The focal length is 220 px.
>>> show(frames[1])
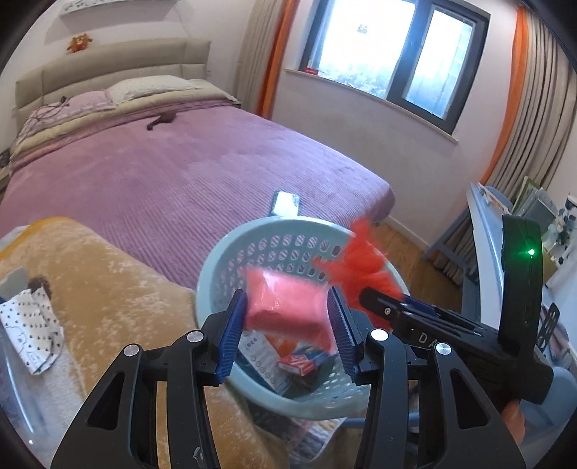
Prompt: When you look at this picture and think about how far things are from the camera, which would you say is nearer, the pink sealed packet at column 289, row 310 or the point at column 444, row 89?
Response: The pink sealed packet at column 289, row 310 is in front.

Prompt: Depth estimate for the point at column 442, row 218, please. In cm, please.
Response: The camera is 142.3 cm from the point at column 442, row 218.

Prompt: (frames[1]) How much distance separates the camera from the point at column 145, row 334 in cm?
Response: Around 13.4 cm.

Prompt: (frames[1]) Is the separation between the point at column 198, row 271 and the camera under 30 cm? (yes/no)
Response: No.

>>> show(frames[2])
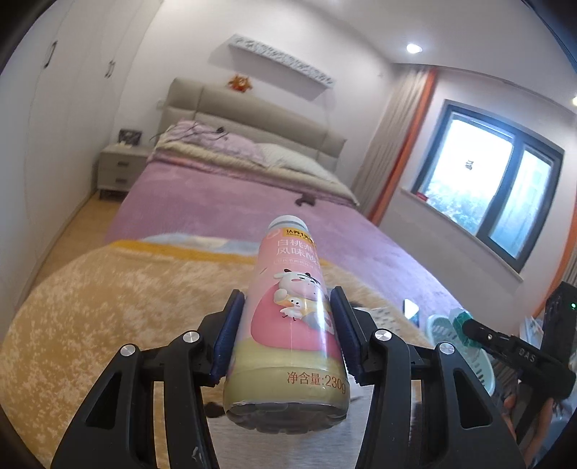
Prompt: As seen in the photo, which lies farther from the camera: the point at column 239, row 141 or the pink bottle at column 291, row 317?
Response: Looks like the point at column 239, row 141.

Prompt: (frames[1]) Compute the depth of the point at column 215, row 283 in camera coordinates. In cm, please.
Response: 22.1 cm, roughly.

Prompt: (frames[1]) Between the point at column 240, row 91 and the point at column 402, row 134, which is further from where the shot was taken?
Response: The point at column 240, row 91 is further.

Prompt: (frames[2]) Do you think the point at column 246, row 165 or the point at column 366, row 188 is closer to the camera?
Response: The nearer one is the point at column 246, row 165.

